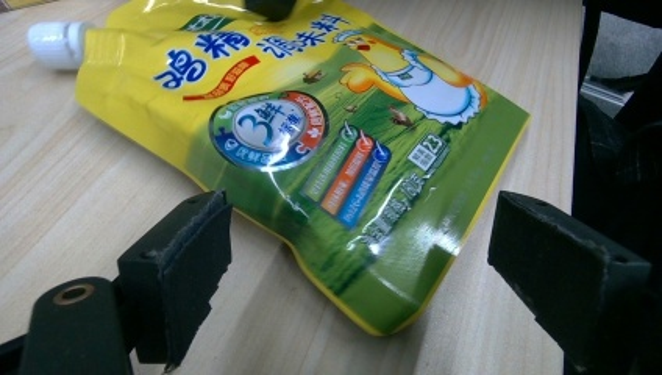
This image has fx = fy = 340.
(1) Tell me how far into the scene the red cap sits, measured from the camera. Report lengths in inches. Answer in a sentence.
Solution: I don't see a red cap.
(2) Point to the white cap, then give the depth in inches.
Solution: column 55, row 42, 5.7 inches
